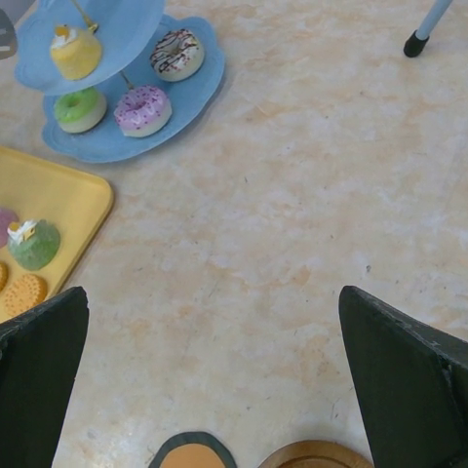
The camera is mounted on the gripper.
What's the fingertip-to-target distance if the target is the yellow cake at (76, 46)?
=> 396mm.
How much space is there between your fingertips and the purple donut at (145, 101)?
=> 403mm.
